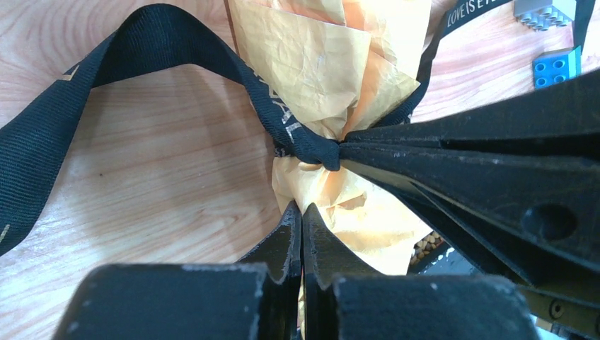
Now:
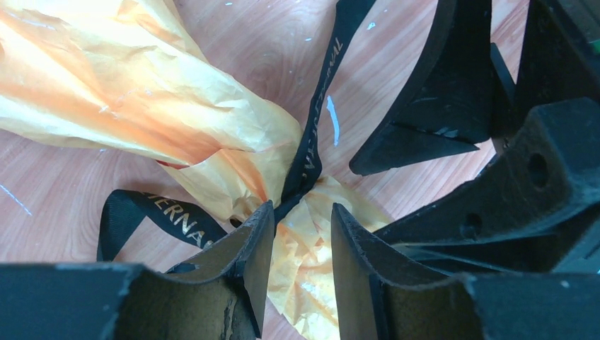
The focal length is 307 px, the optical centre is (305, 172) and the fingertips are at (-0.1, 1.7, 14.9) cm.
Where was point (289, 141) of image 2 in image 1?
[413, 81]
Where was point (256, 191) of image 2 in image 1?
[353, 110]
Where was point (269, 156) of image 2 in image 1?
[399, 81]
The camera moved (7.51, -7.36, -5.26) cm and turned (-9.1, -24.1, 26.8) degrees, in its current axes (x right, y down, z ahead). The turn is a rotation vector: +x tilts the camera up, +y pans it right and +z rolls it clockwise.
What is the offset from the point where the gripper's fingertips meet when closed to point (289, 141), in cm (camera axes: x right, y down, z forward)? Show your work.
Same point in image 1: (413, 81)
Lens distortion: small
With the camera's turn undone = (413, 81) rotated by (9.1, 24.1, -26.8) degrees = (514, -97)
Shift in y = -97 - 141 = -238 px
Pixels from centre = -97 - 172 = -269 px
Depth = (focal length * move down - pixels from centre * move ahead) / shift = (307 * (-7.36) - (-269) * (-5.26)) / (-238) = (-2259.52 - 1414.94) / (-238) = -3674.46 / (-238) = 15.4 cm
Right of the camera = (x - centre x) * depth / focal length = (289 - 305) * 15.4 / 307 = -0.8 cm
Down from the camera = (y - centre y) * depth / focal length = (141 - 172) * 15.4 / 307 = -1.6 cm
From the fingertips = (right, down, depth) - fingertips = (-0.8, -1.6, 15.4) - (-0.1, 1.7, 14.9) = (-0.7, -3.3, 0.5) cm
Would closing now pinch that exact spot? no
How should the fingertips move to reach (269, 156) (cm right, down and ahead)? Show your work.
Same point in image 1: (399, 81)
Lens distortion: small
With the camera's turn undone = (399, 81) rotated by (9.1, 24.1, -26.8) degrees = (494, -83)
Shift in y = -83 - 156 = -239 px
Pixels from centre = -83 - 172 = -255 px
Depth = (focal length * move down - pixels from centre * move ahead) / shift = (307 * (-7.36) - (-255) * (-5.26)) / (-239) = (-2259.52 - 1341.3) / (-239) = -3600.82 / (-239) = 15.1 cm
Right of the camera = (x - centre x) * depth / focal length = (269 - 305) * 15.1 / 307 = -1.8 cm
Down from the camera = (y - centre y) * depth / focal length = (156 - 172) * 15.1 / 307 = -0.8 cm
From the fingertips = (right, down, depth) - fingertips = (-1.8, -0.8, 15.1) - (-0.1, 1.7, 14.9) = (-1.7, -2.5, 0.2) cm
Would closing now pinch that exact spot? no
